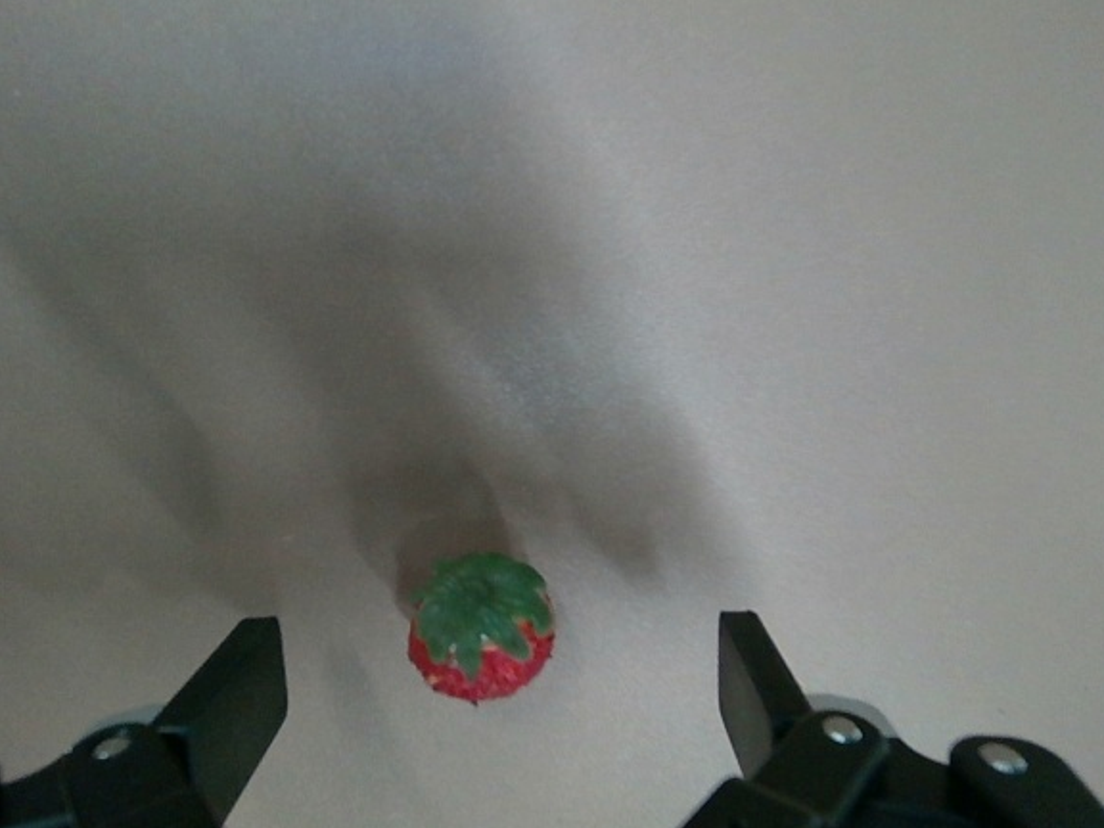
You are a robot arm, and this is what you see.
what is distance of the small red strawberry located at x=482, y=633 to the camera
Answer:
It's roughly 14.9 centimetres from the lens.
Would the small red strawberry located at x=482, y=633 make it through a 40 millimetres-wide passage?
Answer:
Yes.
